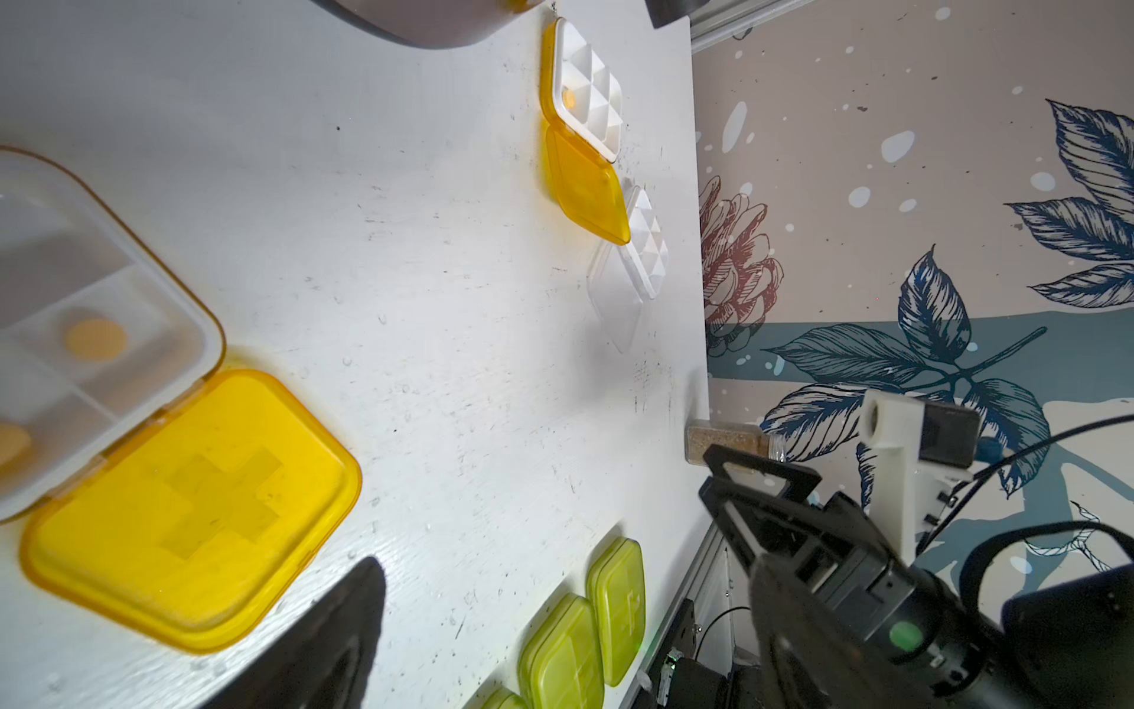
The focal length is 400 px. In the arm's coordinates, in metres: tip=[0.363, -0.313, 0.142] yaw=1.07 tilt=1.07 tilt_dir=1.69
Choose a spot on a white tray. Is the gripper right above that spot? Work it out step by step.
White tray: pixel (580, 75)
Going straight down, the gripper lands at: (317, 490)
Offset right in the picture ~ 0.165 m
Offset up in the picture ~ 0.255 m
Picture right, in the arm's axes = (cos(yaw), sin(yaw)) = (cos(1.07), sin(1.07)) = (0.480, 0.877)
Picture up, in the arm's axes = (-sin(yaw), cos(yaw)) = (-0.877, 0.480)
Move = offset right * picture right + offset up * picture up = 0.165 * (0.480, 0.877) + 0.255 * (-0.877, 0.480) = (-0.144, 0.267) m
Goal = tip + move = (0.363, -0.313) + (-0.144, 0.267) = (0.219, -0.046) m
Length of the move = sqrt((-0.144)**2 + 0.267**2) = 0.303 m
Lined up (within 0.02 m)? 0.303 >= 0.02, so no
